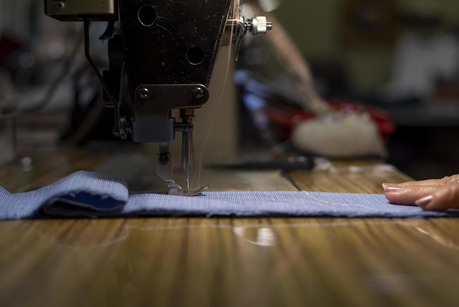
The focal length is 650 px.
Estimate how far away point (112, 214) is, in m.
0.39
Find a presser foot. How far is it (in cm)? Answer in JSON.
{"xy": [168, 176], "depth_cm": 42.2}
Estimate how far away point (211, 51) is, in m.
0.41
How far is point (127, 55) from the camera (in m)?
0.41
